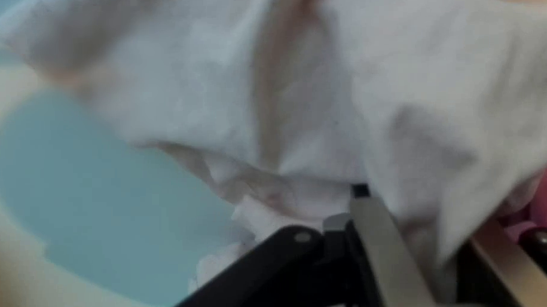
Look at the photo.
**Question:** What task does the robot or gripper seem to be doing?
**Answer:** handling a piece of fabric

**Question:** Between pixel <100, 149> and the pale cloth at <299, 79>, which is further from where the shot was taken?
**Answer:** Pixel <100, 149>.

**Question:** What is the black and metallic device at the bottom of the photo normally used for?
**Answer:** gripping and picking things up

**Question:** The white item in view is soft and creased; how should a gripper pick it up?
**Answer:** pinch a fold and lift gently

